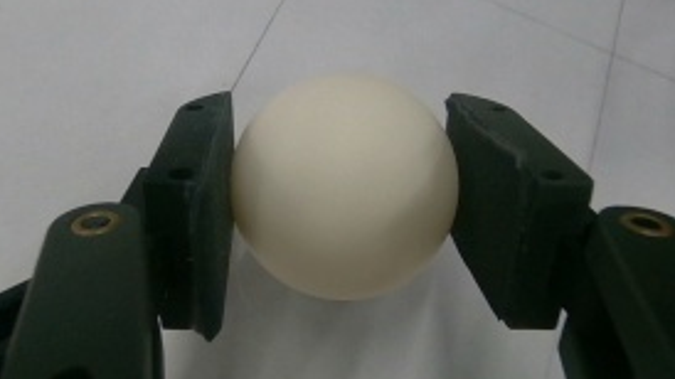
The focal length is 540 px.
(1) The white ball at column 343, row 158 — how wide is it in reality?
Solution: Just about 3.4 cm.
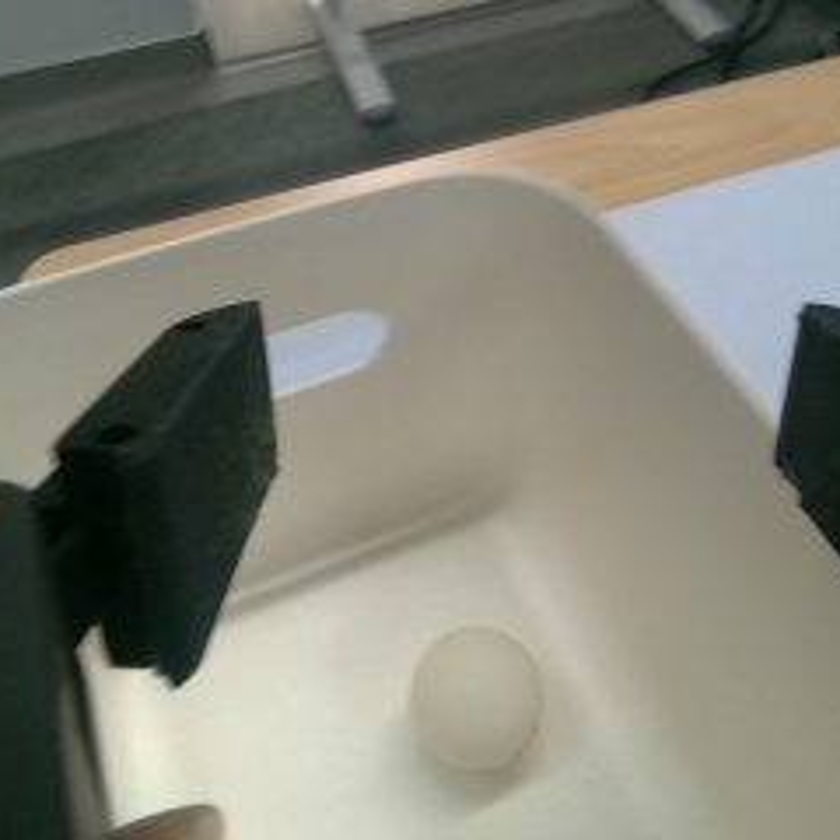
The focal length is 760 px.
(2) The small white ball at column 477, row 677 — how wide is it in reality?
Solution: Just about 4.1 cm.
